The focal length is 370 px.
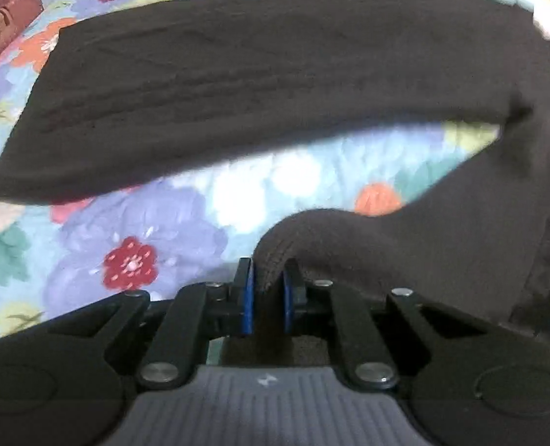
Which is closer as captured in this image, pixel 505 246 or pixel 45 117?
pixel 505 246

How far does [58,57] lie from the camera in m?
0.403

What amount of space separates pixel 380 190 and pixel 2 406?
0.278 m

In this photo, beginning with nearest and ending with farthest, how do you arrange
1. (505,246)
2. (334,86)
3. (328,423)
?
(328,423) < (505,246) < (334,86)

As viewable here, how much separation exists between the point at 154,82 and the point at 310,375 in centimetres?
34.6

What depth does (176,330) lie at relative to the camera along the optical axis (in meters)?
0.079

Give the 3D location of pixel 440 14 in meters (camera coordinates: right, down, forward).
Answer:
(0.224, -0.271, 0.392)

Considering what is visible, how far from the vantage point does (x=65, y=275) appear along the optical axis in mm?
256

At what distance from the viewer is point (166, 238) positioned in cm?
27.0

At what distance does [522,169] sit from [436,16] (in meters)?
0.251

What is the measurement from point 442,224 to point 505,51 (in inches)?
11.16

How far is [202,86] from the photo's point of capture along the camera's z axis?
336 millimetres

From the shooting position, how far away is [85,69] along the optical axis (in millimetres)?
374

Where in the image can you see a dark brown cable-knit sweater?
[285, 75]

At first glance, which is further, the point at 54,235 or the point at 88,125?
the point at 88,125

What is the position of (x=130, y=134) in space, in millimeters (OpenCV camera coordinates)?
(-132, -78, 307)

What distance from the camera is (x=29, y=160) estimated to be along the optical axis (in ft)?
0.987

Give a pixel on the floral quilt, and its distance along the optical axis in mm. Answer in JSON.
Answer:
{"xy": [143, 232], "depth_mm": 274}

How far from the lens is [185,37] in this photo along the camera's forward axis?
0.388 metres
